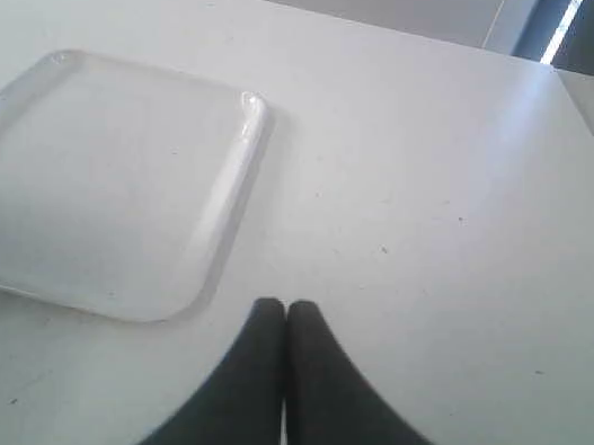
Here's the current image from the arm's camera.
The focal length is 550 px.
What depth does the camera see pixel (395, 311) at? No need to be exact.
34 centimeters
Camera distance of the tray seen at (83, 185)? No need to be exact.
37 centimeters
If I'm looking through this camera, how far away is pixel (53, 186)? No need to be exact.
36 centimeters
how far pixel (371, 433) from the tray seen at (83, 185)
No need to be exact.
34 centimeters
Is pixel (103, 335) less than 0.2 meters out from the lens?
No
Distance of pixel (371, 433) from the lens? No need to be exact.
7 centimeters
